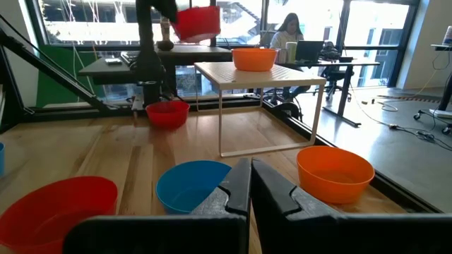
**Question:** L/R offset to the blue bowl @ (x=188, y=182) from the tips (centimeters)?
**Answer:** Left: 7.8 centimeters

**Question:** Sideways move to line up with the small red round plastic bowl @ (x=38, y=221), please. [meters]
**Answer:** Left: 0.258 meters

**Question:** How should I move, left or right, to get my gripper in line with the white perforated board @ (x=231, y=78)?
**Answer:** Left

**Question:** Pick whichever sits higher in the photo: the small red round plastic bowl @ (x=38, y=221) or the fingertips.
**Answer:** The fingertips

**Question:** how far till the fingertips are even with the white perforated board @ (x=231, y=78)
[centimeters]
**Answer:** ~37.0 centimeters

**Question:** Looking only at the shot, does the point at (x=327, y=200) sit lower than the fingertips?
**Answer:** Yes

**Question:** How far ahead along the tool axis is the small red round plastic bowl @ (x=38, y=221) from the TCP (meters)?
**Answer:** ~0.142 meters

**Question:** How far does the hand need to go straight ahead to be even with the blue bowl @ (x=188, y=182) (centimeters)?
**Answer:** ~22.4 centimeters

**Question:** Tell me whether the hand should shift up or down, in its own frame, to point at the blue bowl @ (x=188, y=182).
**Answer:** Down

